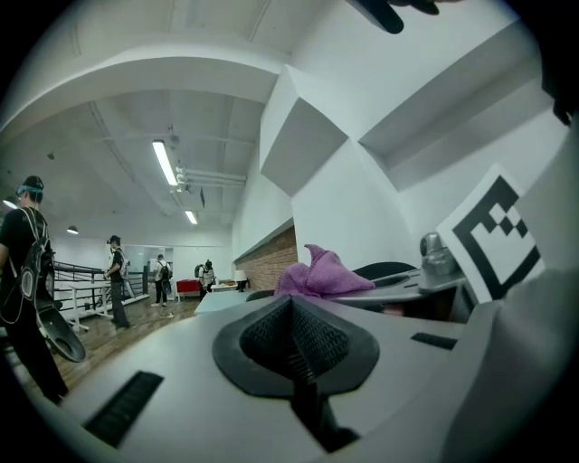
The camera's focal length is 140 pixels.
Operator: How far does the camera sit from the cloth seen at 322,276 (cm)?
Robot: 12.4
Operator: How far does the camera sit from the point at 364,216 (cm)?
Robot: 32.7
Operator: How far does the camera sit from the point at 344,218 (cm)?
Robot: 39.0
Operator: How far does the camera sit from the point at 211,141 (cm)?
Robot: 182.2
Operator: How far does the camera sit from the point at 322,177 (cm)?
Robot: 47.3
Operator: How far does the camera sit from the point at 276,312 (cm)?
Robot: 8.7
